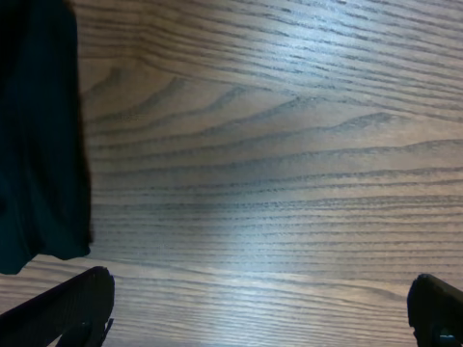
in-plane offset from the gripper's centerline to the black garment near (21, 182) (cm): left 11.7, then up 0.2
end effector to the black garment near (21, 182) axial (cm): 6.2
